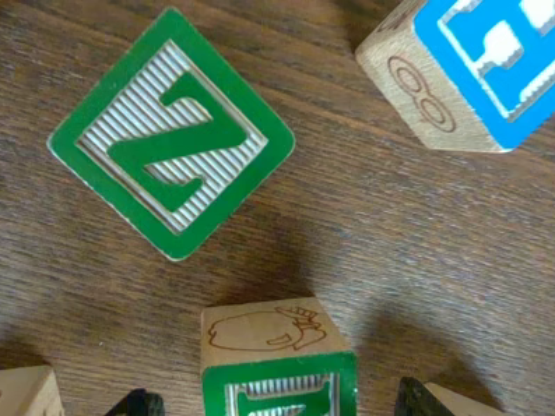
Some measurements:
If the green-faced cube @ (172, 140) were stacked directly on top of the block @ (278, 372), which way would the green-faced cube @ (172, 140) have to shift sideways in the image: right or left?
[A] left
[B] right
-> B
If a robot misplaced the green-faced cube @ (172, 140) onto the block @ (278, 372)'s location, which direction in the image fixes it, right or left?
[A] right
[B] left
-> B
